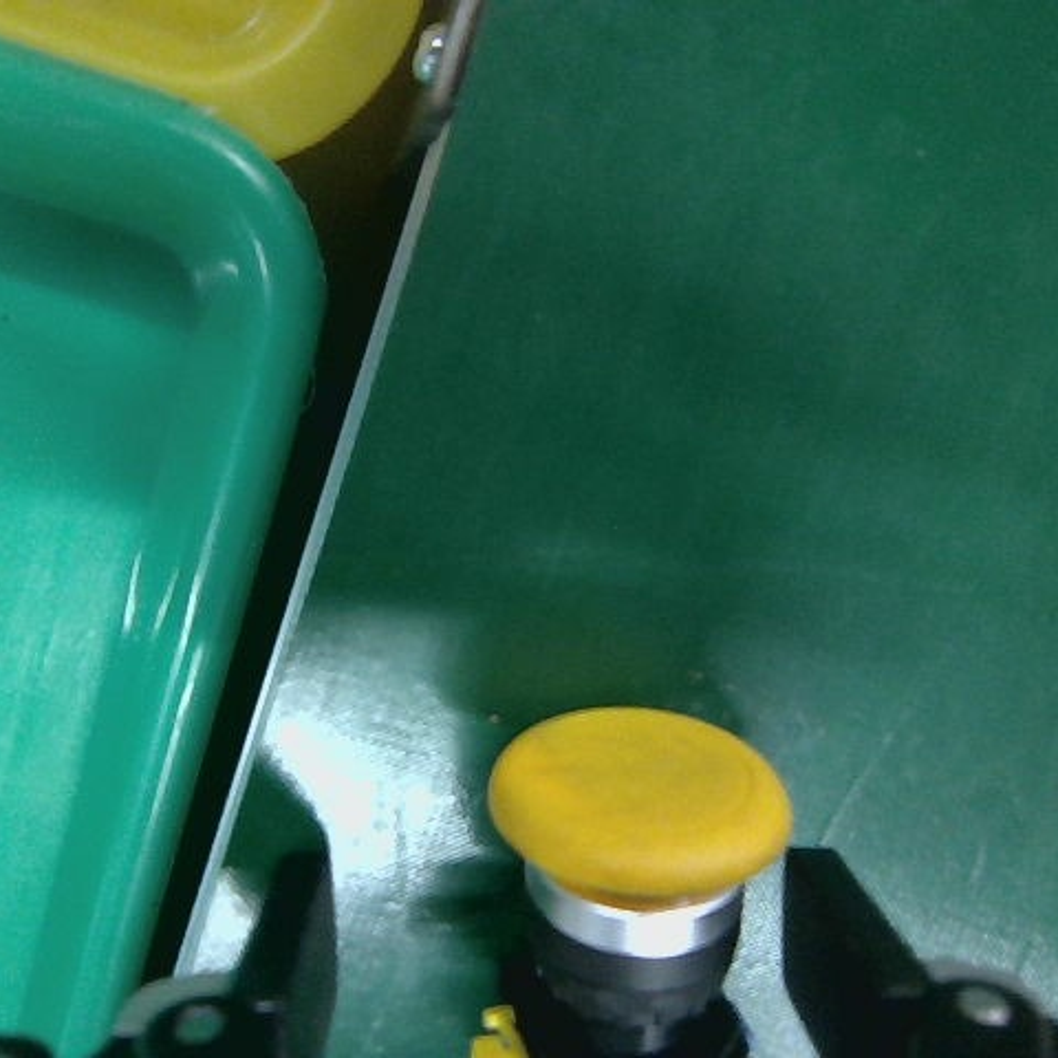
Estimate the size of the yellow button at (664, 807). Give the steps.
Real size: about 4.0 cm
Edges: (490, 807), (790, 807)
Size in the image = 790 - 490 = 300 px
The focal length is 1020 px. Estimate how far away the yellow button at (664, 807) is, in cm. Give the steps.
Distance = focal length * real size / size in the image = 1020 * 4.0 / 300 = 13.6 cm
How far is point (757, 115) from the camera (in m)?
0.14
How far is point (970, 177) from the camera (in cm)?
14.2
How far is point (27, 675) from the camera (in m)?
0.20
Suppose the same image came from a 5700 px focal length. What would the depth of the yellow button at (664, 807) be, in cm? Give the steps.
Distance = focal length * real size / size in the image = 5700 * 4.0 / 300 = 76.0 cm
